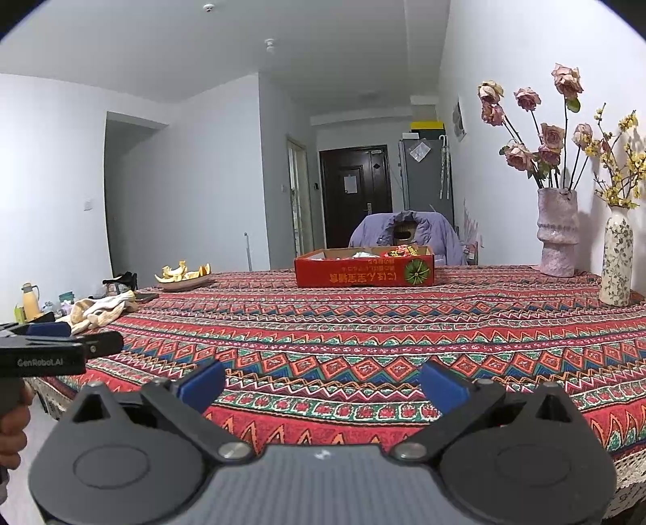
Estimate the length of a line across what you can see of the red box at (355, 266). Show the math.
Real size ~ 32.4 cm
Edges: (294, 268), (434, 265)
Size in the image = sqrt((434 - 294)**2 + (268 - 265)**2) = 140 px
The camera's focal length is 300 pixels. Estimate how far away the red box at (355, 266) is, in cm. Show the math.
Distance = focal length * real size / size in the image = 300 * 32.4 / 140 = 69.4 cm
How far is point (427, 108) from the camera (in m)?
3.31
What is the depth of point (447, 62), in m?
2.00
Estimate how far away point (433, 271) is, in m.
0.63
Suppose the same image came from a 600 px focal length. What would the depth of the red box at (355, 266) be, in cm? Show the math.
Distance = focal length * real size / size in the image = 600 * 32.4 / 140 = 138.9 cm
